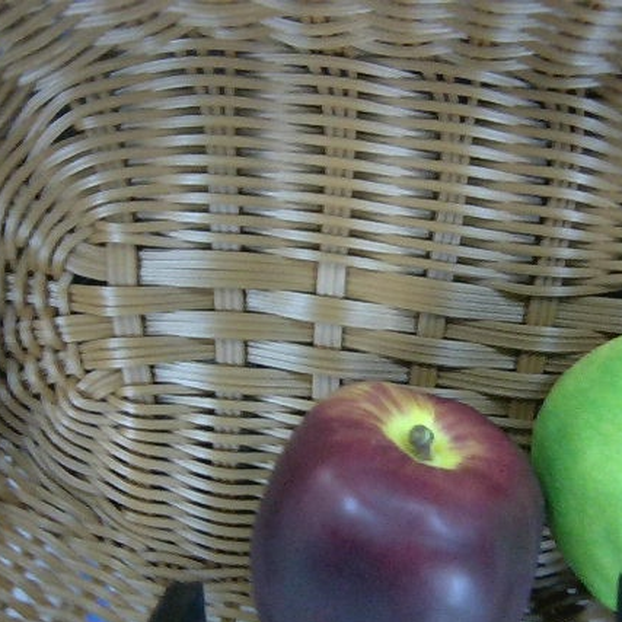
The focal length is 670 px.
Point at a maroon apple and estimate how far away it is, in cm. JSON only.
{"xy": [398, 528], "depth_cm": 14.8}
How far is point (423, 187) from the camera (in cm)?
20.4
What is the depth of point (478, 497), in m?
0.156
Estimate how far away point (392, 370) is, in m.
0.216
